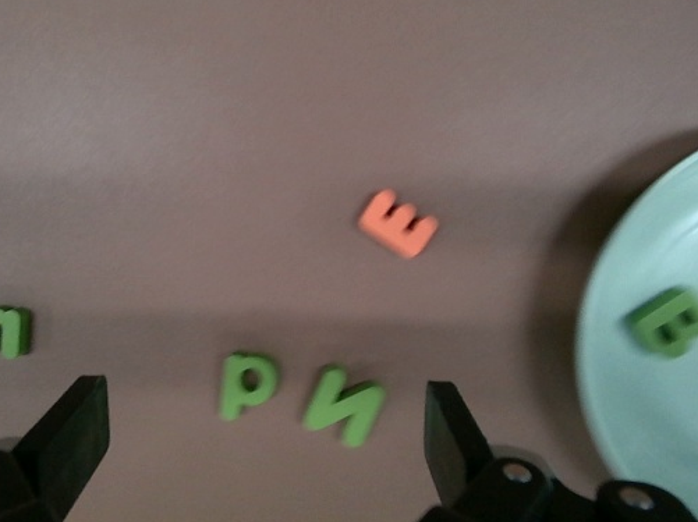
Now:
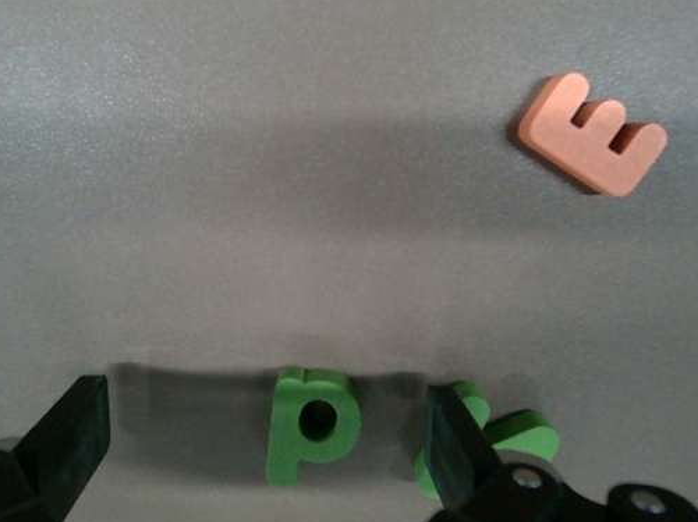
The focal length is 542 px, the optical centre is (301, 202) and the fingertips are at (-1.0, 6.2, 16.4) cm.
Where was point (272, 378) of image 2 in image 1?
[226, 356]
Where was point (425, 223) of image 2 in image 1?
[310, 269]
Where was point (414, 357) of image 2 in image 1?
[305, 345]
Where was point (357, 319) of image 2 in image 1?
[274, 322]
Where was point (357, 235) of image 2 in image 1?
[275, 275]
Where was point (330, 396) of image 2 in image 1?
[258, 365]
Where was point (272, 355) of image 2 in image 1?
[226, 342]
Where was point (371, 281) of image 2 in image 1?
[282, 301]
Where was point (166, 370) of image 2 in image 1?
[167, 349]
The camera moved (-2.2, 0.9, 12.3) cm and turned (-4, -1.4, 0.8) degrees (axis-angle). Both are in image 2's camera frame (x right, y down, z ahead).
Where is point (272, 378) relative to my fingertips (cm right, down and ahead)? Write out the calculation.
Match in image 1: (226, 356)
Lens distortion: small
With the camera's turn undone = (226, 356) rotated by (4, 1.4, -0.8) degrees = (242, 316)
Shift in y = 316 - 378 = -62 px
Pixels from centre = 316 - 202 = 114 px
Depth = (focal length * move down - pixels from centre * move ahead) / shift = (542 * 0.9 - 114 * 12.3) / (-62) = (487.8 - 1402.2) / (-62) = -914.4 / (-62) = 14.7 cm
Right of the camera = (x - centre x) * depth / focal length = (272 - 301) * 14.7 / 542 = -0.8 cm
Down from the camera = (y - centre y) * depth / focal length = (378 - 202) * 14.7 / 542 = 4.8 cm
Offset = (right, down, depth) - fingertips = (-0.8, 4.8, 14.7) - (-1.0, 6.2, 16.4) = (0.2, -1.4, -1.7) cm
Between the fingers? maybe
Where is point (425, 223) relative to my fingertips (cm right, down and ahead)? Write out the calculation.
Match in image 1: (310, 269)
Lens distortion: small
With the camera's turn undone = (310, 269) rotated by (4, 1.4, -0.8) degrees = (324, 231)
Shift in x = 324 - 425 = -101 px
Pixels from centre = 324 - 301 = 23 px
Depth = (focal length * move right - pixels from centre * move ahead) / shift = (542 * (-2.2) - 23 * 12.3) / (-101) = (-1192.4 - 282.9) / (-101) = -1475.3 / (-101) = 14.6 cm
Right of the camera = (x - centre x) * depth / focal length = (425 - 301) * 14.6 / 542 = 3.3 cm
Down from the camera = (y - centre y) * depth / focal length = (223 - 202) * 14.6 / 542 = 0.6 cm
Offset = (right, down, depth) - fingertips = (3.3, 0.6, 14.6) - (-1.0, 6.2, 16.4) = (4.3, -5.6, -1.8) cm
Between the fingers? no
